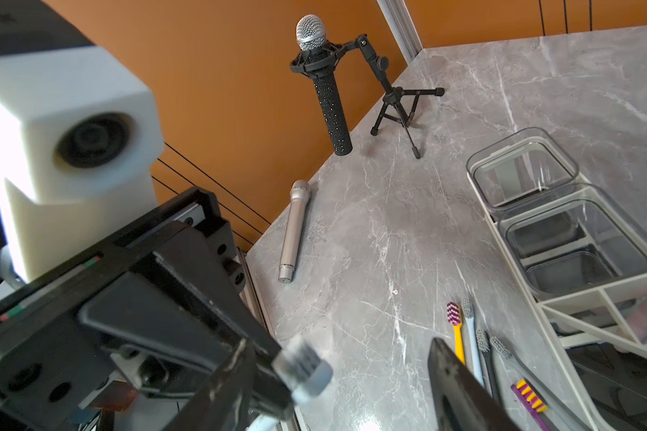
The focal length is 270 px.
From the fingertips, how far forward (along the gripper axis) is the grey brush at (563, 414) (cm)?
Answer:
6.5
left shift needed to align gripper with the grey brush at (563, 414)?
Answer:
No
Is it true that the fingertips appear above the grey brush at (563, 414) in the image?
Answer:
Yes
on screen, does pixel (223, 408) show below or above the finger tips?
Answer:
Below
